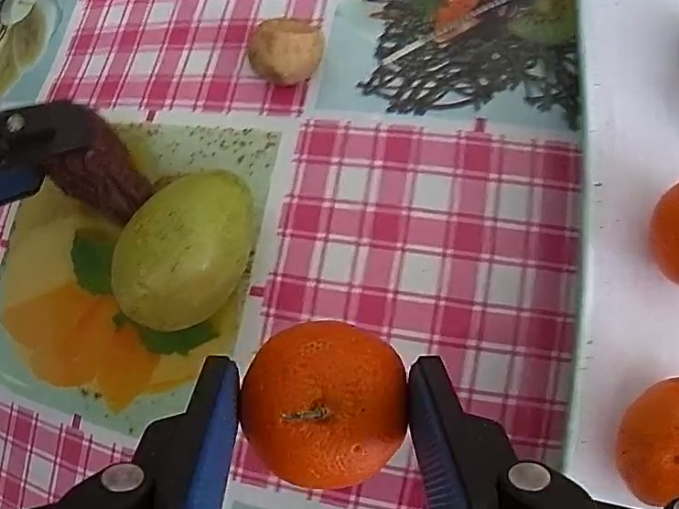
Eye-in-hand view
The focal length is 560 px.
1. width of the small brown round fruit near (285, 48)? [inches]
roughly 1.0 in
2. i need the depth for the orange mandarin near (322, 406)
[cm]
roughly 10.8 cm
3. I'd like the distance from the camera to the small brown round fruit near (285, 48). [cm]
roughly 18.0 cm
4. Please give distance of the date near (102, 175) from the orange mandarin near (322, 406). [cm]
roughly 11.7 cm
